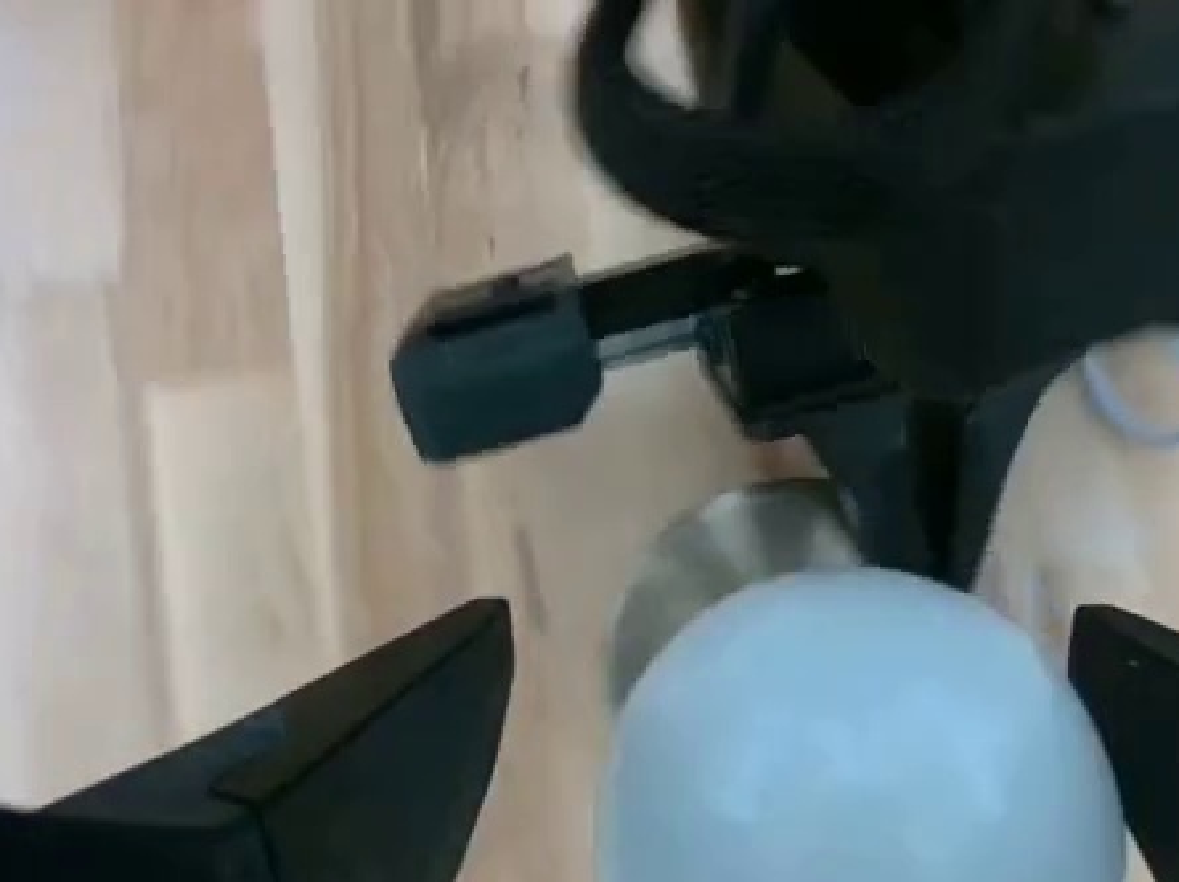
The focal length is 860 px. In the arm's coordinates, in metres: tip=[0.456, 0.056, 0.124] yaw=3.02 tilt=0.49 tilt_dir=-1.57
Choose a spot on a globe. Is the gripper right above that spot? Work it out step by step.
Globe: pixel (857, 756)
Spot straight below the gripper: (802, 628)
Offset right in the image ≈ 0.005 m
Offset up in the image ≈ -0.013 m
Image right, in the arm's axes = (cos(yaw), sin(yaw)) = (cos(3.02), sin(3.02)) = (-0.993, 0.121)
Image up, in the arm's axes = (-sin(yaw), cos(yaw)) = (-0.121, -0.993)
Move = offset right × image right + offset up × image up = 0.005 × (-0.993, 0.121) + (-0.013) × (-0.121, -0.993) = (-0.003, 0.014) m
Target = tip + move = (0.456, 0.056) + (-0.003, 0.014) = (0.453, 0.070) m
Distance to move = √((-0.003)² + 0.014²) = 0.014 m
Lined up (within 0.02 m)? 0.014 < 0.02, so yes
